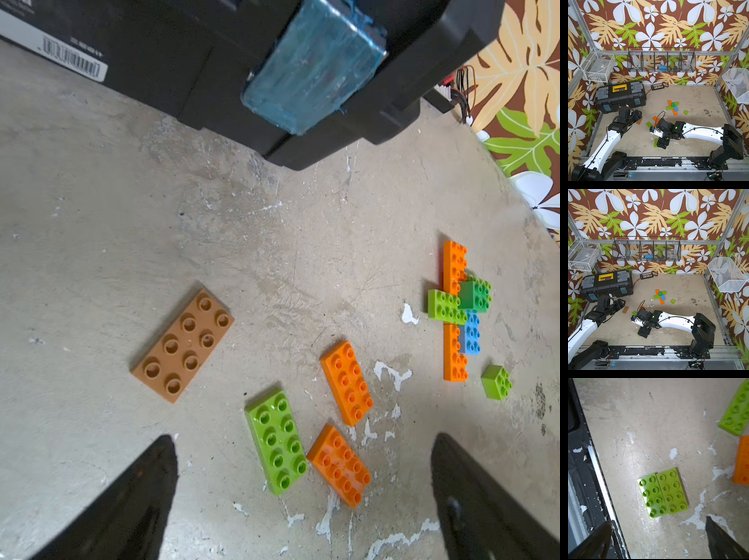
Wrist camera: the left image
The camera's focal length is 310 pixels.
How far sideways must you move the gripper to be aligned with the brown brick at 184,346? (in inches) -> 3.1 inches left
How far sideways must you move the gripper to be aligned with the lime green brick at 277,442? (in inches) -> 0.9 inches left
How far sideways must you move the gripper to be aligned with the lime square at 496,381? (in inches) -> 10.1 inches right
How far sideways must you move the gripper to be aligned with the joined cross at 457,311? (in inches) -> 7.1 inches right
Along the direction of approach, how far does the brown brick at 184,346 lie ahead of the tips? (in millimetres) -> 98 millimetres
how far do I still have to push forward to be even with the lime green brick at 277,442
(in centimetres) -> 9.2 centimetres
